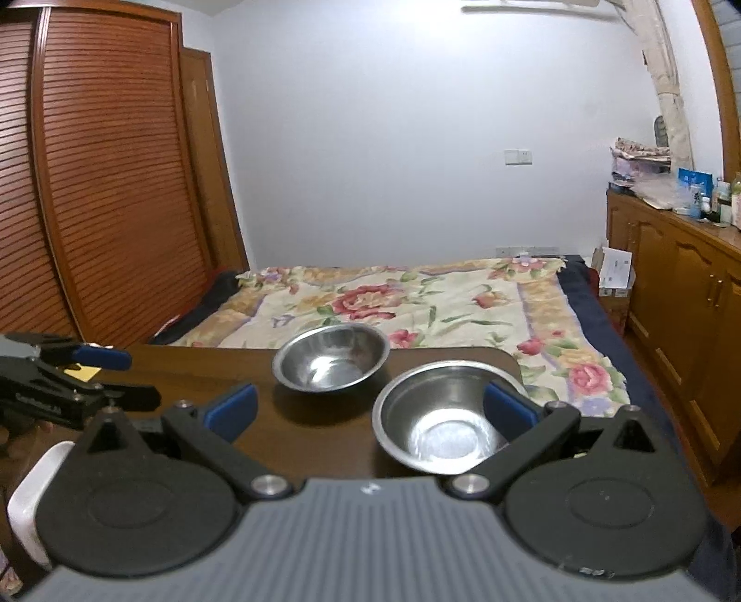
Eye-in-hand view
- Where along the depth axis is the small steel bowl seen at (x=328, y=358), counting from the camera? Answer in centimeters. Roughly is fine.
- 39 cm from the camera.
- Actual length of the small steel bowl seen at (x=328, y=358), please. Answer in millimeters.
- Somewhere around 125 mm.
